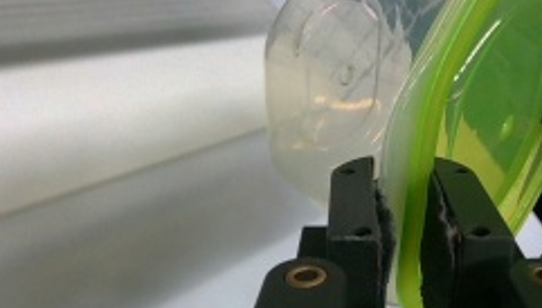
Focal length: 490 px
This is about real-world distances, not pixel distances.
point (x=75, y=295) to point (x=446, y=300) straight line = 23.9 centimeters
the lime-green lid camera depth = 13.8 centimeters
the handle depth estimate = not in the image
